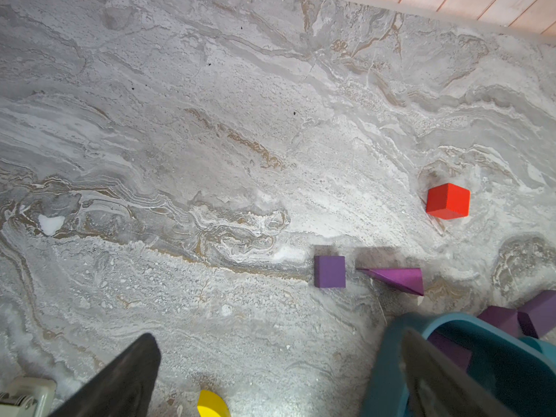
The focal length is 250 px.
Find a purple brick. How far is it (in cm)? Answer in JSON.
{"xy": [543, 313], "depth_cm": 28.3}
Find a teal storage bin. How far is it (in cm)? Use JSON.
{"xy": [514, 372], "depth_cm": 24.3}
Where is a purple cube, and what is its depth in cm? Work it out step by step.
Position in the image: (330, 266)
Opposite edges: (315, 271), (345, 271)
Span in the image = 345 - 315 = 30 px
Physical span ≈ 3.1 cm
Depth = focal length × physical span / span in the image = 250 × 3.1 / 30 = 25.8 cm
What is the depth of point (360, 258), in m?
0.270
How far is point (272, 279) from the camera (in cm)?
24.9
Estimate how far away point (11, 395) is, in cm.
18.3
